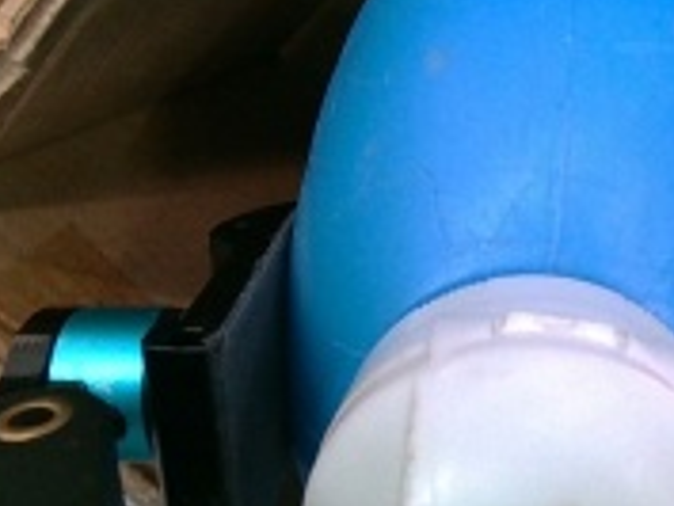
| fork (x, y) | not in the image |
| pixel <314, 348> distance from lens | 3.7 inches |
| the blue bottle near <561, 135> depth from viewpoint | 3.2 inches |
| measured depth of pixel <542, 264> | 3.1 inches |
